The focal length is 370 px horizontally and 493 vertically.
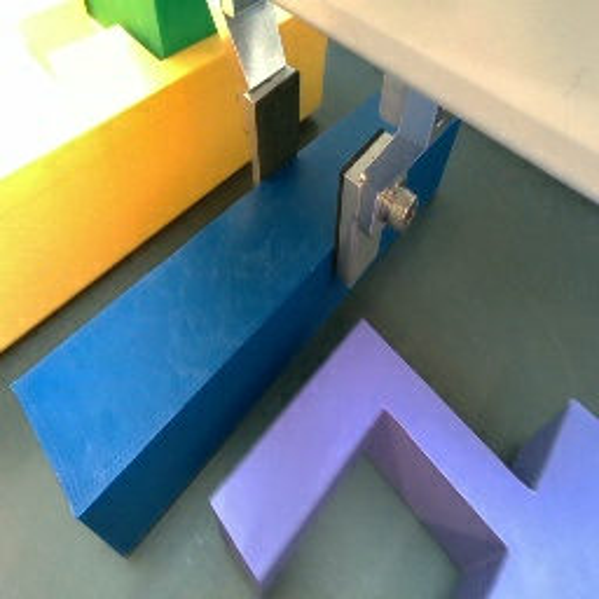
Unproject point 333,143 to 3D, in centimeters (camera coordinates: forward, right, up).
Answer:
(17.5, 1.9, 5.6)

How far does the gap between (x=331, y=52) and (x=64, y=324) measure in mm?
232

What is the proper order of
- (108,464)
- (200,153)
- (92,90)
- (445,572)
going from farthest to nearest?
(200,153) → (92,90) → (445,572) → (108,464)

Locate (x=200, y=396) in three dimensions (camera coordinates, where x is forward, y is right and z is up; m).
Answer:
(0.112, -0.029, -0.023)

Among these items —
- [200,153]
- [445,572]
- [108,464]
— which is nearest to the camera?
[108,464]

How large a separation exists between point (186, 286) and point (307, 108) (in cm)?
13.4

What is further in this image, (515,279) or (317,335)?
(515,279)

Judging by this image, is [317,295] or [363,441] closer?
[363,441]

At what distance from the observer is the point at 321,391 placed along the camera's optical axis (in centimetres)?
11.4

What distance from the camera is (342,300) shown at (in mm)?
168

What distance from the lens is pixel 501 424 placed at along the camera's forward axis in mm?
145

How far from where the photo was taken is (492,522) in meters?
0.10

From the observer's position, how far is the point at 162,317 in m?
0.12

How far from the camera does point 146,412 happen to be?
10.6 cm

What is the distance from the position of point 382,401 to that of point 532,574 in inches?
1.94

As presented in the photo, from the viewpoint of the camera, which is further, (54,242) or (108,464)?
(54,242)

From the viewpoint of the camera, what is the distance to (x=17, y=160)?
0.12 m

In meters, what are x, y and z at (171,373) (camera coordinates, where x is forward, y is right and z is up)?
(0.112, -0.037, -0.017)

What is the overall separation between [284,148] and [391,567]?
128 mm

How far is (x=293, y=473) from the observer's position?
0.10 meters

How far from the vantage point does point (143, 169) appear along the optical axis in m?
0.15

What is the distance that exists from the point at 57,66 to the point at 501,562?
20.1 centimetres

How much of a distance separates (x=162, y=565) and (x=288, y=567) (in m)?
0.04
